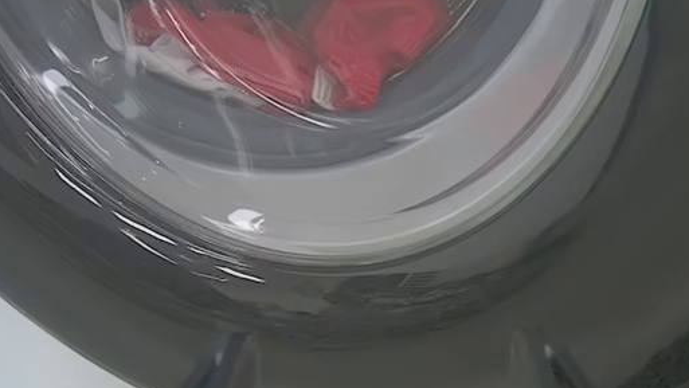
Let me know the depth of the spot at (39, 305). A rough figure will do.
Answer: 14 in
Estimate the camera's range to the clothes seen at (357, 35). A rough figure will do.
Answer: 17 in
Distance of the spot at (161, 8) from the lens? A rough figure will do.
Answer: 17 in
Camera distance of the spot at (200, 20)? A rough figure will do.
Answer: 17 in
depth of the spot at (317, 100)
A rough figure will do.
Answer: 17 in
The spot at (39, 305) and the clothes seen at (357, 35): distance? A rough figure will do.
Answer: 10 in
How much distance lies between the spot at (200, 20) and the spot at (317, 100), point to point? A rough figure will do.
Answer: 3 in
